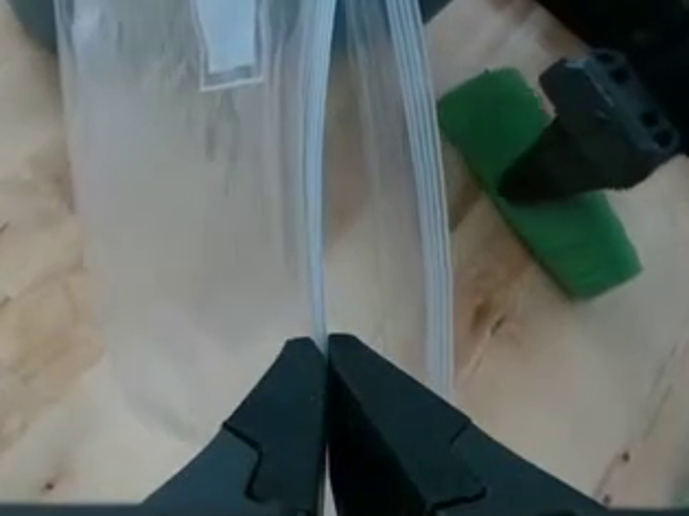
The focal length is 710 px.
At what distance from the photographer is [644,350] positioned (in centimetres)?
41.0

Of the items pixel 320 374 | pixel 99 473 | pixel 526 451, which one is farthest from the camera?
pixel 526 451

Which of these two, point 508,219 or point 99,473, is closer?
point 99,473

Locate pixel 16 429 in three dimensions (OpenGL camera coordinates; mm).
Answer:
(-130, -68, -269)

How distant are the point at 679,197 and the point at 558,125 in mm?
176

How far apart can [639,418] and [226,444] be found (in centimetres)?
36.8

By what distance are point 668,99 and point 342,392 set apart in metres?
0.271

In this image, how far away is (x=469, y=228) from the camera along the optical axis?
0.397m

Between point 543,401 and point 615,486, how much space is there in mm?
53

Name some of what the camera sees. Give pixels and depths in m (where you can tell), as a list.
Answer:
- strip [569, 239]: 0.387 m
- clear plastic bag [239, 154]

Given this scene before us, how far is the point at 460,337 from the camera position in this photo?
14.43 inches

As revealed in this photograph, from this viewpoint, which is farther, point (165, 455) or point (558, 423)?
point (558, 423)

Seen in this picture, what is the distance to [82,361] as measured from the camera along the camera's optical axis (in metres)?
0.288

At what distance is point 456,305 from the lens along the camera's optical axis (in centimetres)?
37.2

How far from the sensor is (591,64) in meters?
0.287

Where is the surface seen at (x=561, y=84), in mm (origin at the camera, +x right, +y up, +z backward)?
(84, 69, -290)

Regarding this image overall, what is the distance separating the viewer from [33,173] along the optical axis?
31.0 centimetres

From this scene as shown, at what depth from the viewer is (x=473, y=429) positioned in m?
0.076
